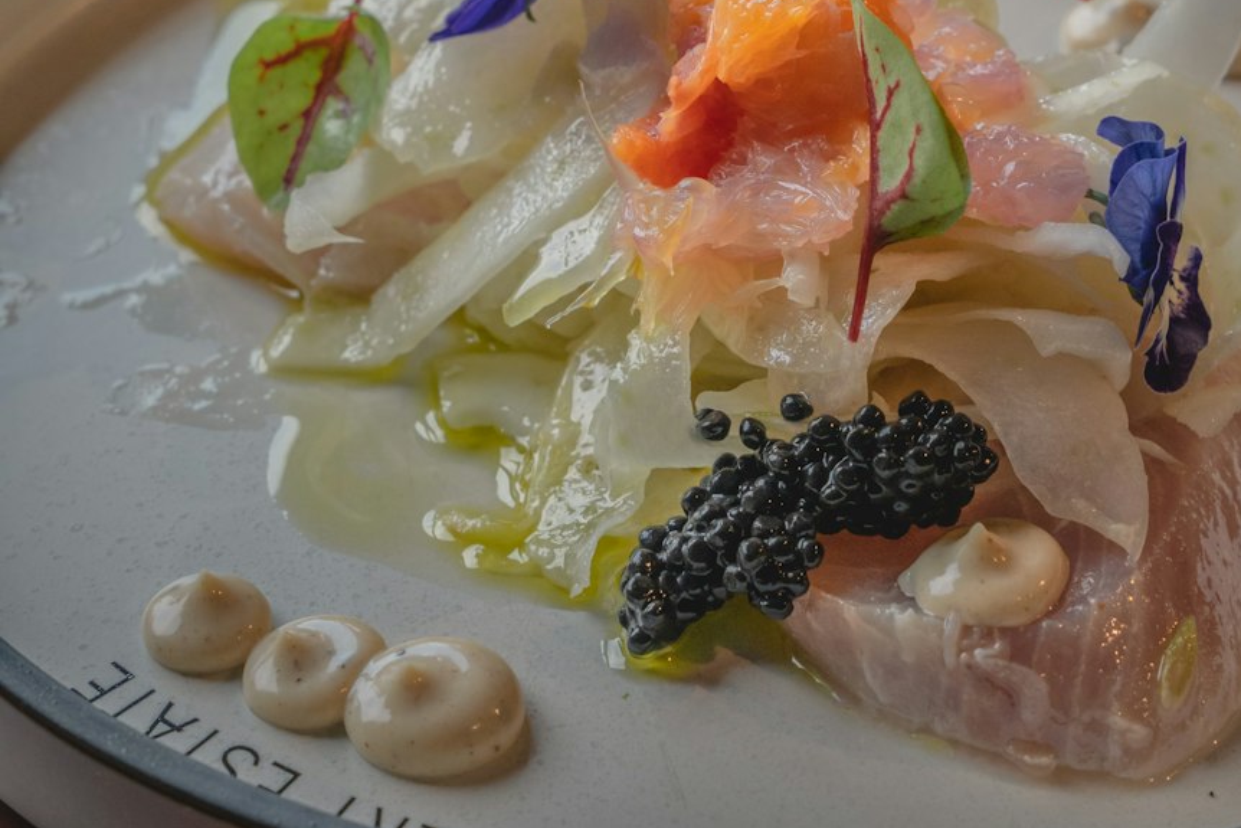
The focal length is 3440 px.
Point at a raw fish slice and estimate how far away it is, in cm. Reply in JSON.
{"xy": [1103, 611], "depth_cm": 38.9}
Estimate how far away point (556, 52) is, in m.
0.451
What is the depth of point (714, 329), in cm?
41.5
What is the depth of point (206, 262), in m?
0.463
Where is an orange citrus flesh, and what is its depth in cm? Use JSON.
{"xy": [757, 54], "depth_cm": 41.9}
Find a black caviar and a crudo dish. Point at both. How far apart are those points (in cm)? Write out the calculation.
Black caviar: at (796, 510), depth ≈ 39.6 cm
Crudo dish: at (805, 294), depth ≈ 40.7 cm
Gap across the image ≈ 2.4 cm
Depth gap = 40.7 - 39.6 = 1.1 cm
Distance = √(gap across the image² + depth gap²) = √(2.4² + 1.1²) = 2.6 cm
